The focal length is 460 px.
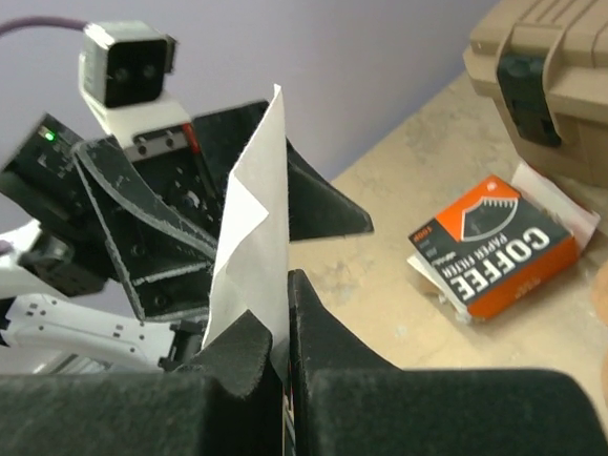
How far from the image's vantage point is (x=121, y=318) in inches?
21.72

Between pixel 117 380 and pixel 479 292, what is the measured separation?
49.9cm

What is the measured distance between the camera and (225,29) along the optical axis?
65.9cm

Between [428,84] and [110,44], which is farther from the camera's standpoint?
[428,84]

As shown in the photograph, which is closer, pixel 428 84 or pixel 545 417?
pixel 545 417

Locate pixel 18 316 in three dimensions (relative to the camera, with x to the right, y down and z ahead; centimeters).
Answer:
(-33.2, 10.3, 51.0)

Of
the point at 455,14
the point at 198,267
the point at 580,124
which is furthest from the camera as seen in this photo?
the point at 455,14

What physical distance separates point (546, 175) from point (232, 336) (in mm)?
602

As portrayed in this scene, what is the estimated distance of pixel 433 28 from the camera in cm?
76.8

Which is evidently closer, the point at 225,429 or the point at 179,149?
the point at 225,429

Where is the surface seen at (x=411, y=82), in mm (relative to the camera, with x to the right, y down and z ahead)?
(185, -252, 805)

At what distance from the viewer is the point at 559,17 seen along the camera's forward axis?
42.5 centimetres

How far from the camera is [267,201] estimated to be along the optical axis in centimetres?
11.6

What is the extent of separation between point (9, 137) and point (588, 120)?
717 mm

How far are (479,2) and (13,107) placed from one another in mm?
740

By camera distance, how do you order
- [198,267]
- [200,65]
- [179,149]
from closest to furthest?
[198,267]
[179,149]
[200,65]

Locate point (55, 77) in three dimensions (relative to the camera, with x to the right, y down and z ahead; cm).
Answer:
(-34.3, -20.7, 61.4)

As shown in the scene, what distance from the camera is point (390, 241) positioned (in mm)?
669

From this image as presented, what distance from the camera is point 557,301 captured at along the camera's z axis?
0.492 m

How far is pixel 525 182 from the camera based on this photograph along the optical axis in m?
0.556

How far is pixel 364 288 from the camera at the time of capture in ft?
2.112

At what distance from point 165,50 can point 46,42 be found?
434mm

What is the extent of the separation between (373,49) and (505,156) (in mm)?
274
